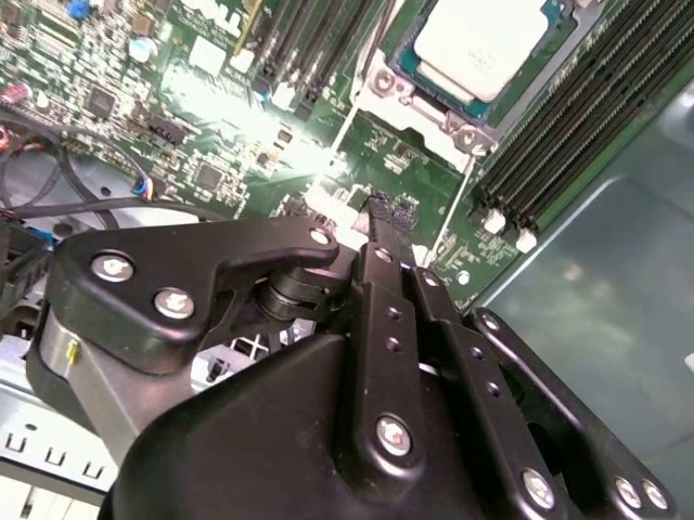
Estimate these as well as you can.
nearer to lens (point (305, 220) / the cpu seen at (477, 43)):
point (305, 220)
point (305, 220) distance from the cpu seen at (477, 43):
11.6 cm
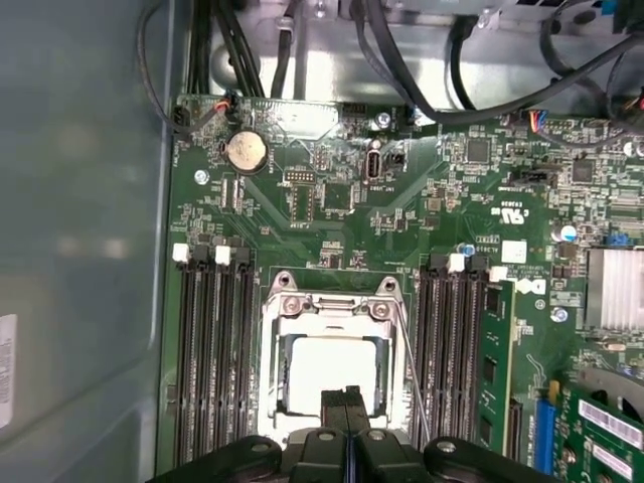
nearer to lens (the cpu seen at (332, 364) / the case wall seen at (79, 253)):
the case wall
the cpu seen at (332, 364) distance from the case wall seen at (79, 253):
12.5 cm
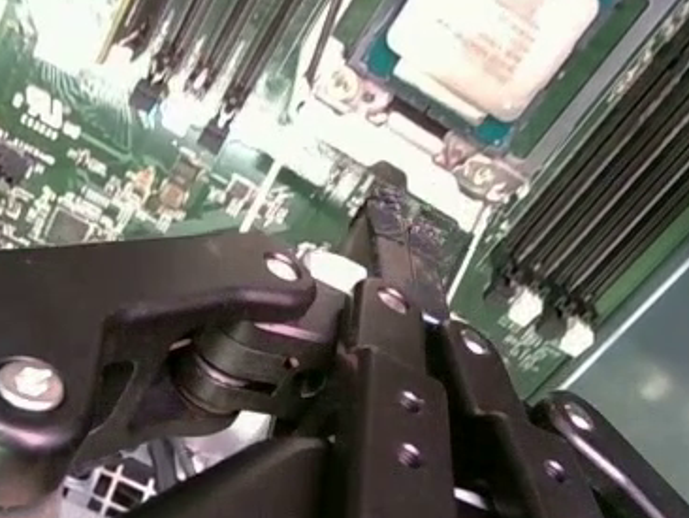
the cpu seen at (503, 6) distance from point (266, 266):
11.6 cm
